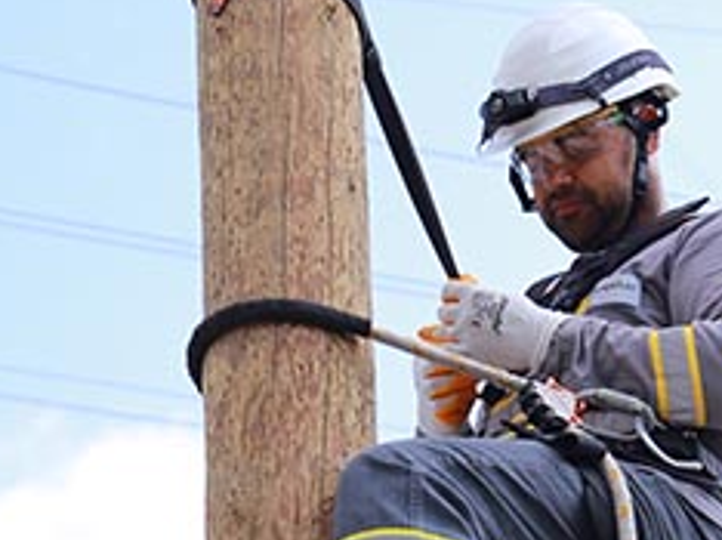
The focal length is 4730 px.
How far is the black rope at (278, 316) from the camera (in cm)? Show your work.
Edge pixels: (189, 378), (368, 318)
True size ~ 23.2 cm
Size in pixels = sqrt((368 - 189)**2 + (378 - 318)**2) = 189 px
Distance = focal length * true size / size in pixels = 4730 * 23.2 / 189 = 580.6 cm
